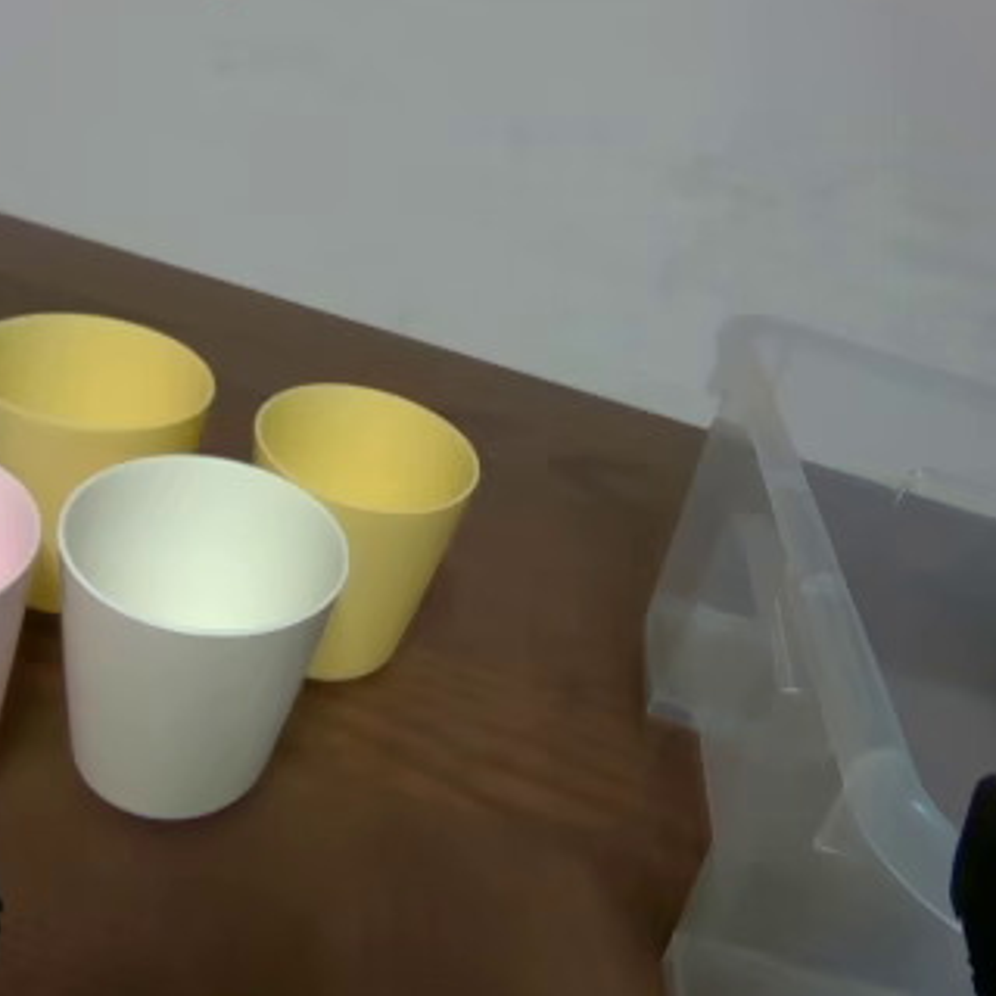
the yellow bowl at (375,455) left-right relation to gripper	Left.
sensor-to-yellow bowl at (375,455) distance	0.366 m.
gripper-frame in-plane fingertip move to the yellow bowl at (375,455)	Left: 0.029 m; down: 0.082 m.
